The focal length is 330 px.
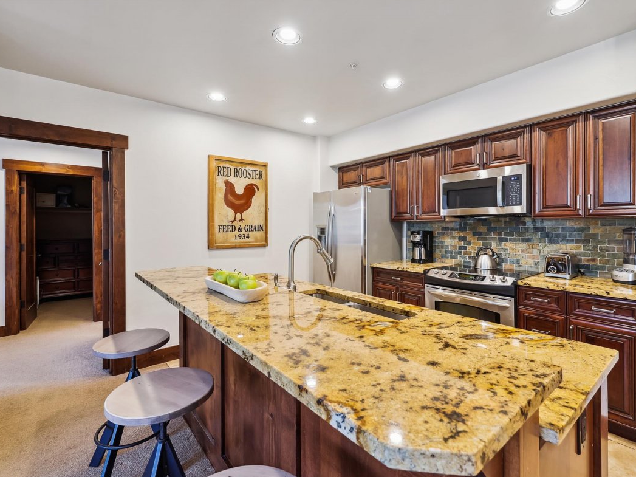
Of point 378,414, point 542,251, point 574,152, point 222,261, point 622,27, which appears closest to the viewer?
point 378,414

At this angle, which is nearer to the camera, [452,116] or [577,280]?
[577,280]

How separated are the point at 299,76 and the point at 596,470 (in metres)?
2.89

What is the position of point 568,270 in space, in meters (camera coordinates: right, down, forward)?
(1.99, 0.25, 2.57)

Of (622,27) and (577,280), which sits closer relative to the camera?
(622,27)

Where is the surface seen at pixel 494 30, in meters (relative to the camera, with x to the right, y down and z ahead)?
(1.12, -1.32, 2.07)

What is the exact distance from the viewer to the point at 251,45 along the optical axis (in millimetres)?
2287

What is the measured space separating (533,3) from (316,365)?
2.27 meters

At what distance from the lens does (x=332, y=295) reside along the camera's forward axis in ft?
6.34

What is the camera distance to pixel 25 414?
2443 mm

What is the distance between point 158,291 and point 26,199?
13.7 ft

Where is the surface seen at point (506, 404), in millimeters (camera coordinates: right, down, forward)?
(340, 298, 587)

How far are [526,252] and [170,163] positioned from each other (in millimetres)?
3587

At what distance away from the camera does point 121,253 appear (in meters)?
3.12

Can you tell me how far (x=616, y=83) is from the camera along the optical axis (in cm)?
212

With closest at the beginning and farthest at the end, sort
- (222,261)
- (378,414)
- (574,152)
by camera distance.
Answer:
(378,414), (574,152), (222,261)

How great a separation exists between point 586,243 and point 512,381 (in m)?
2.68

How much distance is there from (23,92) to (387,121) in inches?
130

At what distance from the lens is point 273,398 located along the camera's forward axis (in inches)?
48.9

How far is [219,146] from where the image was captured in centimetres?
374

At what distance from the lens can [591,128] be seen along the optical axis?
7.70 feet

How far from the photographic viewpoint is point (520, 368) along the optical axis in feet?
2.52

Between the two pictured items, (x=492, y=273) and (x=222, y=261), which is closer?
(x=492, y=273)
